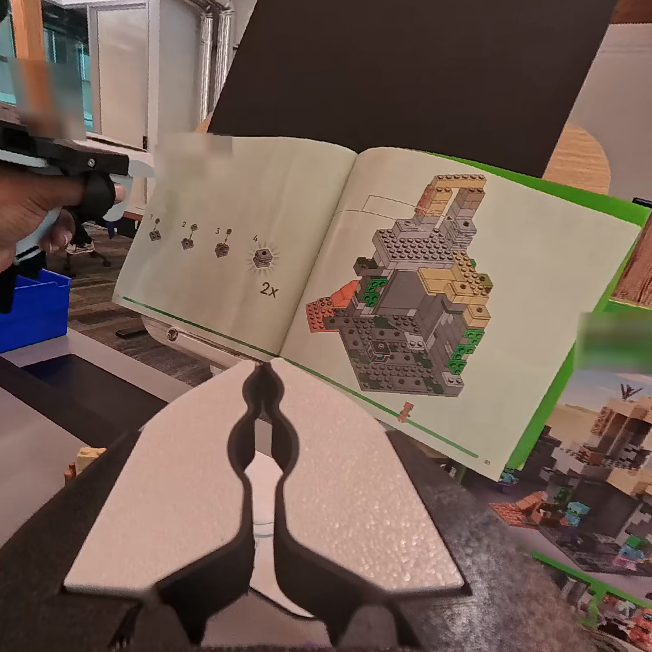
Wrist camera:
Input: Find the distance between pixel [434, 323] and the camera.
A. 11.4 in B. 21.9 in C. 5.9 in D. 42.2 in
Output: A. 11.4 in
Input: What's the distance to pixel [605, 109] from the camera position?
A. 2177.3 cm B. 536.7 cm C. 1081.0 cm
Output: B. 536.7 cm
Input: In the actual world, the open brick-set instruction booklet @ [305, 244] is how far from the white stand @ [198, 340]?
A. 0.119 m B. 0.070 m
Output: A. 0.119 m
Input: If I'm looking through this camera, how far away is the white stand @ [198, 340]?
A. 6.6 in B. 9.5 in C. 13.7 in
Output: C. 13.7 in
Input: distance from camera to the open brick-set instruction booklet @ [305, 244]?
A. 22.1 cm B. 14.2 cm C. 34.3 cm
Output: C. 34.3 cm
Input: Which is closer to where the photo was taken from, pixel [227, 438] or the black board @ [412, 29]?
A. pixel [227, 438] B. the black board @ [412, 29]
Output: A. pixel [227, 438]
